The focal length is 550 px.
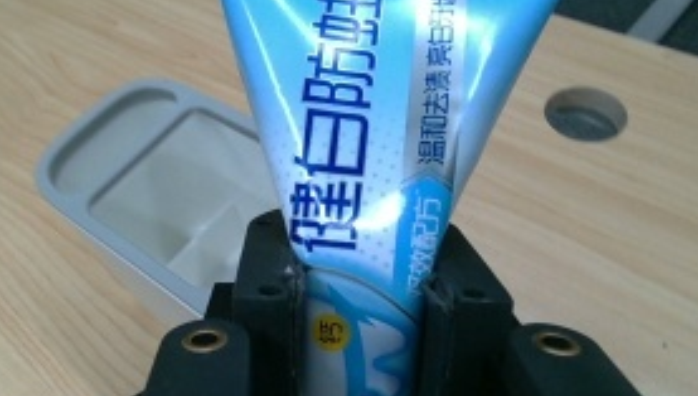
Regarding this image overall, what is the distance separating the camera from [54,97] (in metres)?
0.423

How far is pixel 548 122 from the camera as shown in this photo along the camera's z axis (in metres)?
0.368

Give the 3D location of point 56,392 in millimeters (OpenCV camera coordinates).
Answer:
(-158, 105, 277)

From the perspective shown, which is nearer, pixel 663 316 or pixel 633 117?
pixel 663 316

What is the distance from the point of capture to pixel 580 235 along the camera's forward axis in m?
0.316

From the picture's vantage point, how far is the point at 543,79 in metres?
0.392

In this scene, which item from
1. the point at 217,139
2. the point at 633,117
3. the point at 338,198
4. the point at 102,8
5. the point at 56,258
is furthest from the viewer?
the point at 102,8

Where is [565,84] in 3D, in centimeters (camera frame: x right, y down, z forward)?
(14.5, -7.6, 38.7)

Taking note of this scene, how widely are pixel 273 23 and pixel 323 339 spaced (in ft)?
0.161

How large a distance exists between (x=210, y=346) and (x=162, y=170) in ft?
0.603

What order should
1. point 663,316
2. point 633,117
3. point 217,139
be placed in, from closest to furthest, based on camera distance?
point 217,139 < point 663,316 < point 633,117

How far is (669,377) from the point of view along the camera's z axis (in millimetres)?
266

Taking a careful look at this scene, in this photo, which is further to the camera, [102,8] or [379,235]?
[102,8]

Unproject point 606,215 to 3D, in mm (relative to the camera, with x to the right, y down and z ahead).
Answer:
(145, 11, 323)

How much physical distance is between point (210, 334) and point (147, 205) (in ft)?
0.582

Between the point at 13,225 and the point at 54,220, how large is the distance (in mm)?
29

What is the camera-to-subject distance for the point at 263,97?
85mm

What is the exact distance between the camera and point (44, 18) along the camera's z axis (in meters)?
0.489

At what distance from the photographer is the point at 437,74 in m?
0.084

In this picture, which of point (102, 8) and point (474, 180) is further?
point (102, 8)

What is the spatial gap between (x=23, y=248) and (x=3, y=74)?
0.193 m

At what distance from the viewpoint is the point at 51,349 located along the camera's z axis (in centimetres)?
29.3

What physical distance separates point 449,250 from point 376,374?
2.3 centimetres
